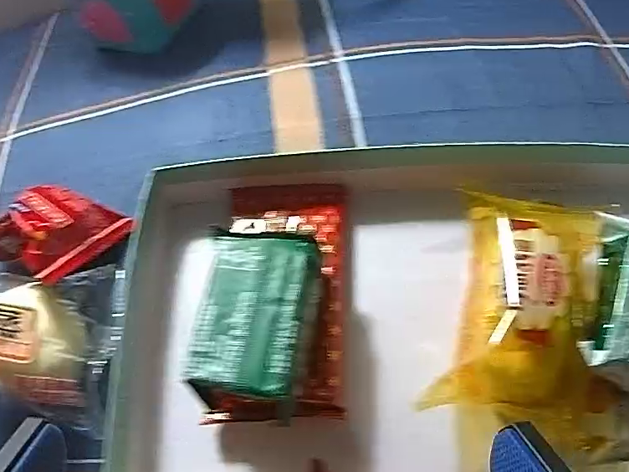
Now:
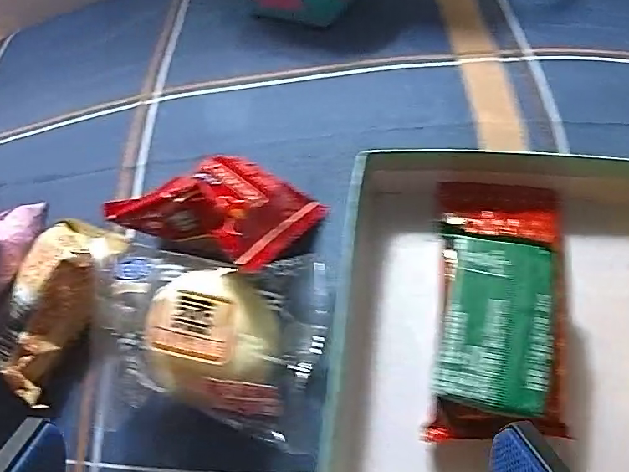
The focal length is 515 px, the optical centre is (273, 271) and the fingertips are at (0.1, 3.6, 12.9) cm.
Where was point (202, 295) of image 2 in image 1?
[10, 306]
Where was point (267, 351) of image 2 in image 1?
[68, 350]
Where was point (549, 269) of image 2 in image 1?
[308, 259]
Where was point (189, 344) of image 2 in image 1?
[2, 347]
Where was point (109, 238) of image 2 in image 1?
out of view
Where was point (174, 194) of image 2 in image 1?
out of view
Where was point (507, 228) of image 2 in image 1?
[285, 225]
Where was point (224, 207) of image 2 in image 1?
[29, 230]
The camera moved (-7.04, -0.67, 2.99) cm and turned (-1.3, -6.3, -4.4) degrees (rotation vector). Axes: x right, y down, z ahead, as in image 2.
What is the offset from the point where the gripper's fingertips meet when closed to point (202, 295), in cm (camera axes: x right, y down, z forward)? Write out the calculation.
In image 1: (10, 306)
Lens distortion: too large to triangulate
Estimated depth ~ 19.9 cm
Right of the camera = (x - centre x) * depth / focal length = (202 - 273) * 19.9 / 515 = -2.7 cm
Down from the camera = (y - centre y) * depth / focal length = (295 - 271) * 19.9 / 515 = 0.9 cm
From the fingertips = (right, down, depth) - fingertips = (-2.7, 0.9, 19.9) - (0.1, 3.6, 12.9) = (-2.8, -2.7, 7.0) cm
Would the fingertips close on that exact spot? no
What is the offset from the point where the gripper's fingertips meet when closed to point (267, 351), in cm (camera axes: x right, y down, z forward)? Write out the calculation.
In image 1: (68, 350)
Lens distortion: too large to triangulate
Estimated depth ~ 20.4 cm
Right of the camera = (x - centre x) * depth / focal length = (267 - 273) * 20.4 / 515 = -0.2 cm
Down from the camera = (y - centre y) * depth / focal length = (351 - 271) * 20.4 / 515 = 3.2 cm
From the fingertips = (right, down, depth) - fingertips = (-0.2, 3.2, 20.4) - (0.1, 3.6, 12.9) = (-0.3, -0.4, 7.5) cm
Would the fingertips close on that exact spot? no
